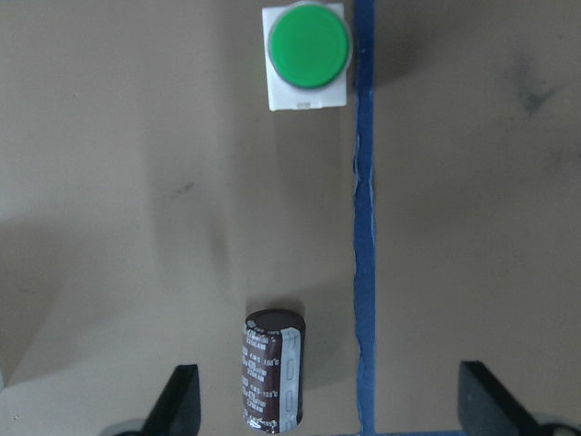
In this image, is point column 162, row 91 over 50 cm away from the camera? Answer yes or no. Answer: no
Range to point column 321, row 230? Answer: It's roughly 21.0 cm from the lens.
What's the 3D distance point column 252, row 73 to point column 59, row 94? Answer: Just about 8.9 cm.
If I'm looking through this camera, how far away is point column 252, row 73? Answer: Estimated at 19.2 cm.
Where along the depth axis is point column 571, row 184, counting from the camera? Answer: Close to 20.5 cm.
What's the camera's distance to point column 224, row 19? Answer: That's 18.7 cm.
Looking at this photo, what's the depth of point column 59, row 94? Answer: That's 19.5 cm.
